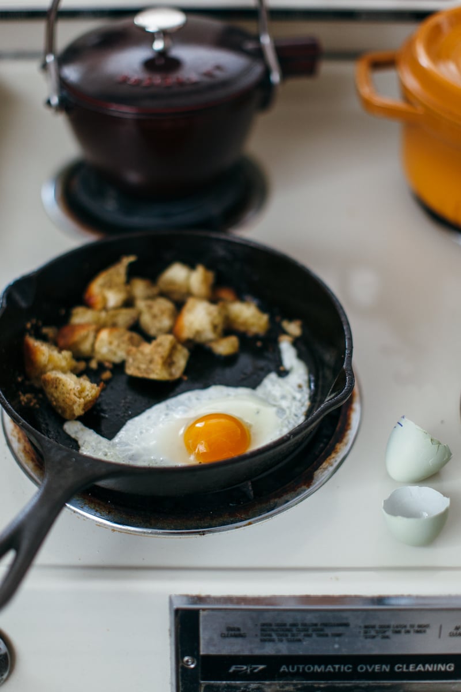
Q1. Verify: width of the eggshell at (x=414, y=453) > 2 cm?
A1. yes

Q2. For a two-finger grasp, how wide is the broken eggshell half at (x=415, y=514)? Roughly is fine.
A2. Somewhere near 4 cm.

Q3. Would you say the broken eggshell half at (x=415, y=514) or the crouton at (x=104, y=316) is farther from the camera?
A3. Farther: the crouton

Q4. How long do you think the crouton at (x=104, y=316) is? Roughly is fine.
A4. Estimated 5 cm.

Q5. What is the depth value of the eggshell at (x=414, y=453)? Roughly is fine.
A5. 62 cm from the camera.

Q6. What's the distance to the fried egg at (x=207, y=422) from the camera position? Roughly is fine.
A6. Its depth is about 65 cm.

